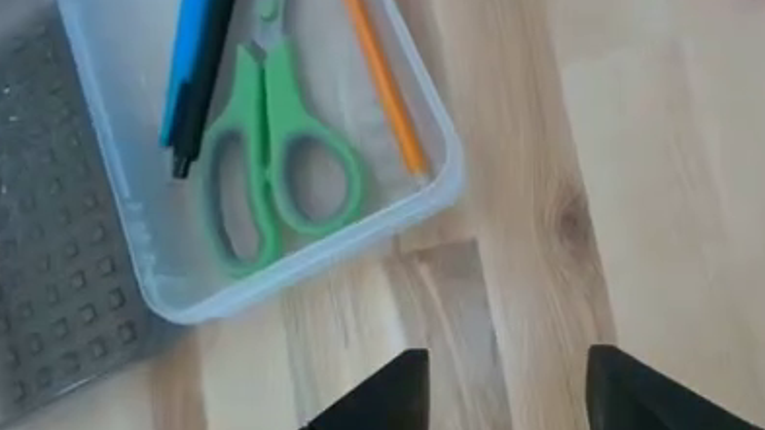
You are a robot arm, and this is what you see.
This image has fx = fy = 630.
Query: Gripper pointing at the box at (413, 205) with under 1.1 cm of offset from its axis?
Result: no
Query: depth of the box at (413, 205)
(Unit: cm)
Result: 22 cm
